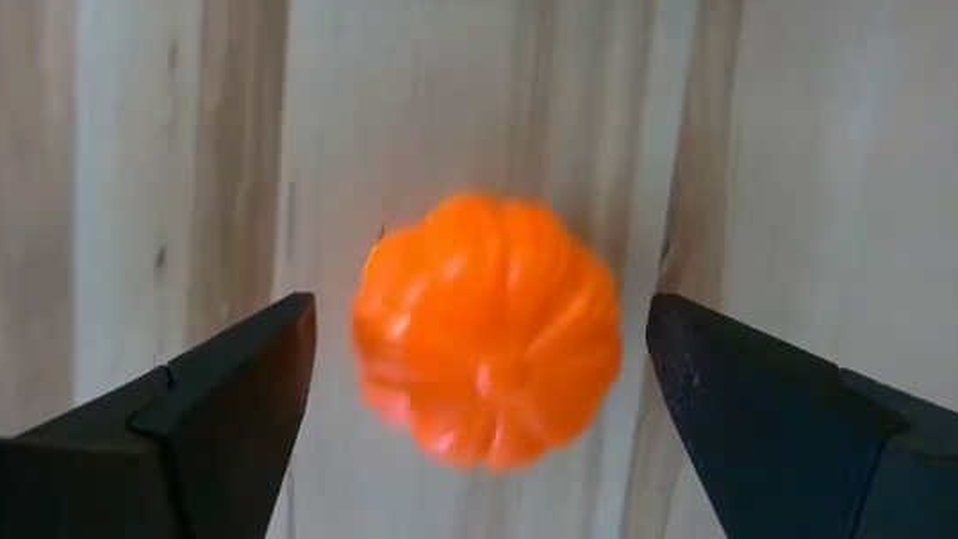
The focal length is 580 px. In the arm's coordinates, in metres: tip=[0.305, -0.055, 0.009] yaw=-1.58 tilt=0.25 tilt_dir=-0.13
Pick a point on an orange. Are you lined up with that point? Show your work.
Orange: at (487, 331)
Spot straight below the gripper: (497, 326)
Offset right in the image ≈ -0.003 m
Offset up in the image ≈ 0.002 m
Image right, in the arm's axes = (cos(yaw), sin(yaw)) = (cos(-1.58), sin(-1.58)) = (-0.009, -1.000)
Image up, in the arm's axes = (-sin(yaw), cos(yaw)) = (1.000, -0.009)
Move = offset right * image right + offset up * image up = -0.003 * (-0.009, -1.000) + 0.002 * (1.000, -0.009) = (0.002, 0.003) m
New position = tip + move = (0.305, -0.055) + (0.002, 0.003) = (0.307, -0.052) m
Length of the move = sqrt(0.002^2 + 0.003^2) = 0.004 m
Lined up (within 0.02 m)? 0.004 < 0.02, so yes
